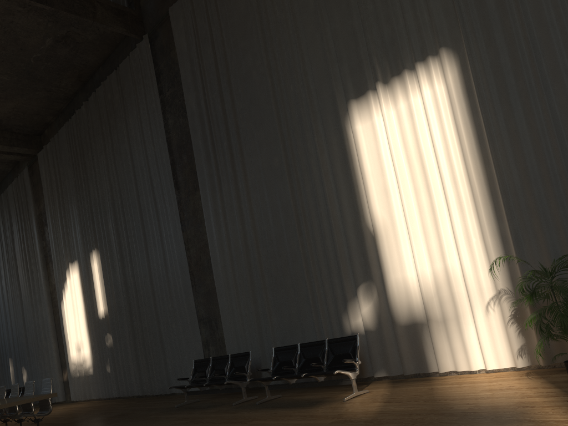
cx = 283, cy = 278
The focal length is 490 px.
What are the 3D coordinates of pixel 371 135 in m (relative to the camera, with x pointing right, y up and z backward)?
(1.35, 2.22, -7.54)

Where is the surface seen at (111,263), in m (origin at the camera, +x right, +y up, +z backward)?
(-4.81, 0.44, -13.62)

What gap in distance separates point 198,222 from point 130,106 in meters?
4.02

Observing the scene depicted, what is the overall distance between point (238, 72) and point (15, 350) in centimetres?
1610

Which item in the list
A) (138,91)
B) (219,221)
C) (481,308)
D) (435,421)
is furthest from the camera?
(138,91)

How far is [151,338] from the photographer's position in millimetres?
12434

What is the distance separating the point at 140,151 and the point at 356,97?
664 centimetres

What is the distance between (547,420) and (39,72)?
1488 cm

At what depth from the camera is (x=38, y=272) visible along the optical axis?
57.7 feet

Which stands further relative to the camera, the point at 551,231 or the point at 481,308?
the point at 481,308

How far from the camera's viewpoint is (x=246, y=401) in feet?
27.4

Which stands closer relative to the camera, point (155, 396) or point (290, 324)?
point (290, 324)

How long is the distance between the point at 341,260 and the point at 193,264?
4.44 meters

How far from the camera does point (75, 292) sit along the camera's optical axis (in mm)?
15478

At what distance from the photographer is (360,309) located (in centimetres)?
781

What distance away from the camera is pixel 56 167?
15.9m

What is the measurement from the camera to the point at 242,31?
941 centimetres

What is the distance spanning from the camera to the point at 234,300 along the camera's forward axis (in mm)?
10148

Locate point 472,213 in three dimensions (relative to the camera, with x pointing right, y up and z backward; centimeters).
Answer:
(253, 88, -652)

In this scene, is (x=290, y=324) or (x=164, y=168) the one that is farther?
(x=164, y=168)

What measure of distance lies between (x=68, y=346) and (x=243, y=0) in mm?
11968

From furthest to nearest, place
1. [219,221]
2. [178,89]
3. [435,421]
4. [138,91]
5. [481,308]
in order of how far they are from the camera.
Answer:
[138,91]
[178,89]
[219,221]
[481,308]
[435,421]

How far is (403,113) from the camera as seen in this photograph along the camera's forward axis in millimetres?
7122
